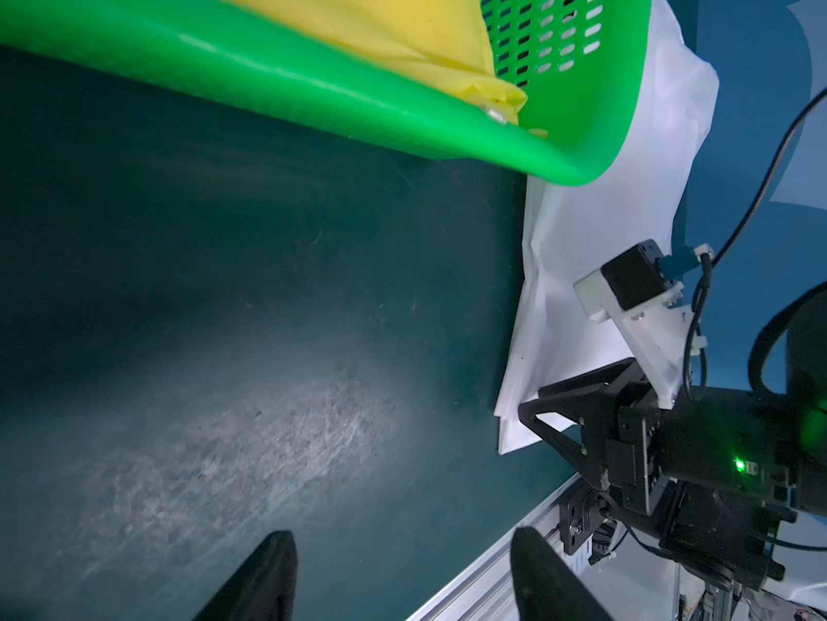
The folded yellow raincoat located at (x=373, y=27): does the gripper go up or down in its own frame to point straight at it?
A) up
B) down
A
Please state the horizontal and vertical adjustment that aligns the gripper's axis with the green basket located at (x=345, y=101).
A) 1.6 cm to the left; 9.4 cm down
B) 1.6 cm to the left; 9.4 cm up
B
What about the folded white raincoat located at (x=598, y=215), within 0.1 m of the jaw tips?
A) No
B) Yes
A
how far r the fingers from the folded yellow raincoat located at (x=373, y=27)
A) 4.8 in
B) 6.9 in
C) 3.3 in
B
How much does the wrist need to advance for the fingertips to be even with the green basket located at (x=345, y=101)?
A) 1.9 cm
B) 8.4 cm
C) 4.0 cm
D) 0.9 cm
C
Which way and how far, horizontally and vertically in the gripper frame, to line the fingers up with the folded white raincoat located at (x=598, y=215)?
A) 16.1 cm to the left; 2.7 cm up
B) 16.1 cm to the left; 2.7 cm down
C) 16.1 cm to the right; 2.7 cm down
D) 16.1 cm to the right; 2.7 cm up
D
